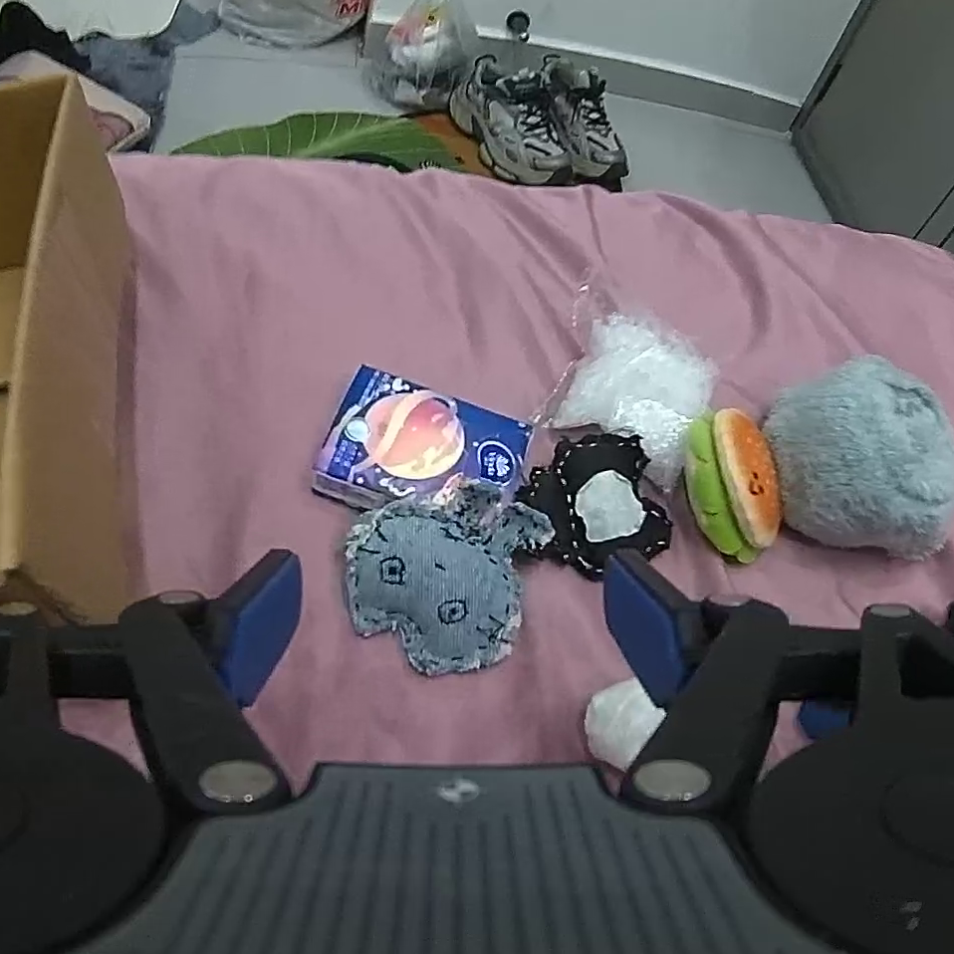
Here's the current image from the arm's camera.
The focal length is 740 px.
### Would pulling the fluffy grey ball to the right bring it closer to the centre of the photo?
No.

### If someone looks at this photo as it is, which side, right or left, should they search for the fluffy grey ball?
Right.

